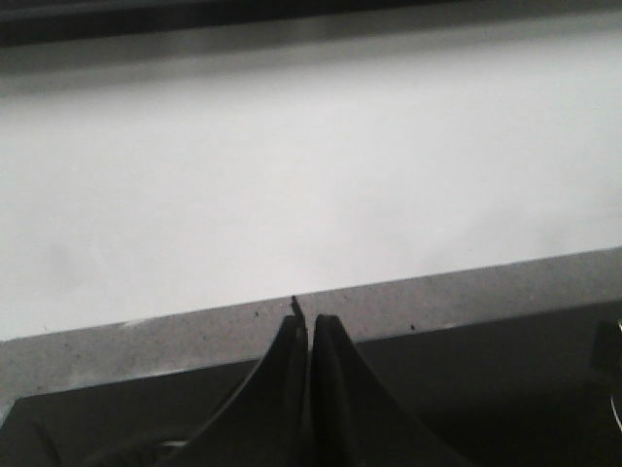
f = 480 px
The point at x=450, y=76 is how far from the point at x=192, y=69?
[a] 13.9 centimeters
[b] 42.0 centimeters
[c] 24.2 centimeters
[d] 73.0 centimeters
c
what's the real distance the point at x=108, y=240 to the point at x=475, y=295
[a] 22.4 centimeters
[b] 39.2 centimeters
b
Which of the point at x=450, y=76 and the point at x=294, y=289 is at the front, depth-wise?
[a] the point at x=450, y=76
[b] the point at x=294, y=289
a
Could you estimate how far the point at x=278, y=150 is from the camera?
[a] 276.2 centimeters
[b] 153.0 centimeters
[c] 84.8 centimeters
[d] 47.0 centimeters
d
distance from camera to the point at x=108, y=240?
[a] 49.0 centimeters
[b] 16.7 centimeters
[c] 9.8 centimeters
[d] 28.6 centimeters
a
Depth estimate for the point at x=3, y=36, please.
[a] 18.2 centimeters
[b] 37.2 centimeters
b
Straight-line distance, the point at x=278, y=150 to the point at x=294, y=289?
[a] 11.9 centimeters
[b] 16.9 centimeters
b
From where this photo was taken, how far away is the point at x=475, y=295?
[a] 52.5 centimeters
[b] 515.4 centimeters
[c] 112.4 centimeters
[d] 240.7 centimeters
a
